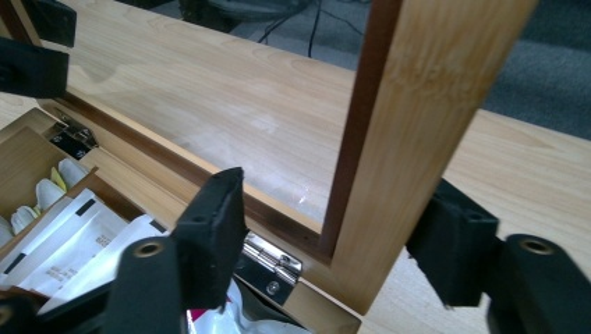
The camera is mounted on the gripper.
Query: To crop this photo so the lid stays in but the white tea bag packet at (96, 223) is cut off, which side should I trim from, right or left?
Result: left
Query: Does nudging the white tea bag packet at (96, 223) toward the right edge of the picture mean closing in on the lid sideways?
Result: yes
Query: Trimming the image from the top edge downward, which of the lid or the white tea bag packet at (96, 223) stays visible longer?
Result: the white tea bag packet
